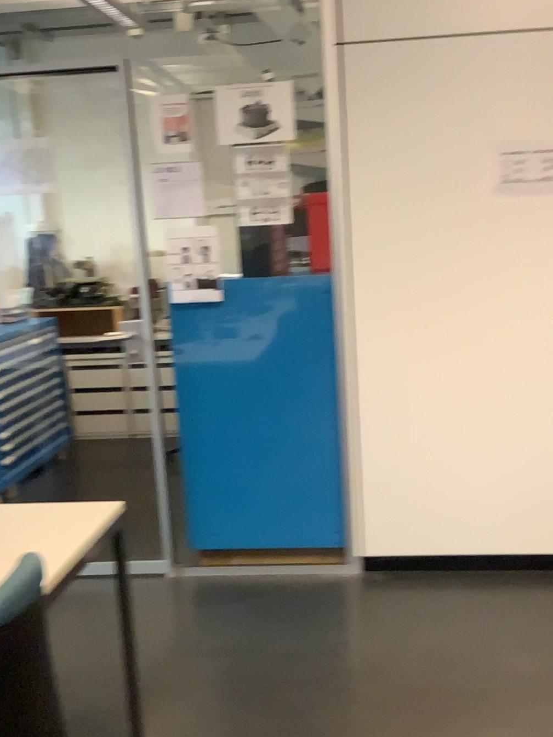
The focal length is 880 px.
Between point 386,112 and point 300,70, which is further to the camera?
point 300,70

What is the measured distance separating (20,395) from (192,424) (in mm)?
1728

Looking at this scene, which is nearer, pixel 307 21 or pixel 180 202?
pixel 180 202

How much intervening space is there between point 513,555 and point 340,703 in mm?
1261

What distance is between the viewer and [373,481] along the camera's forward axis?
358cm

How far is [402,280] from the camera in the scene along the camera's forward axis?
342cm

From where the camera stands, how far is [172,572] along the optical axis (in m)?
3.76

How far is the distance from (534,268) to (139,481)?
2.50m

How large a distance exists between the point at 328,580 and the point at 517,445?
0.95 m

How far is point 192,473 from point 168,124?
1402mm

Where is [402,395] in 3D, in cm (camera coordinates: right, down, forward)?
(50, 11, 350)

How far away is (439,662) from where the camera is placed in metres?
2.84

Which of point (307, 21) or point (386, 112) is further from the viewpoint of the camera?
point (307, 21)

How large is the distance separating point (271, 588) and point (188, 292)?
49.1 inches

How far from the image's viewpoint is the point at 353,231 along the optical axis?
134 inches

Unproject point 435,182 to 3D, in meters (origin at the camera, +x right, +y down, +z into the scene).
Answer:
(0.60, -0.71, 3.34)

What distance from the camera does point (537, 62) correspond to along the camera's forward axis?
322 centimetres

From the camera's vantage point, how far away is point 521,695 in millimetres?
2608

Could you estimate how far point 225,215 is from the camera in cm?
347

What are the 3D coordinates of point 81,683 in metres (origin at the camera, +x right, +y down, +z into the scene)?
(-0.64, 1.03, 2.87)

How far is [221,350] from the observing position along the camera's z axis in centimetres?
359
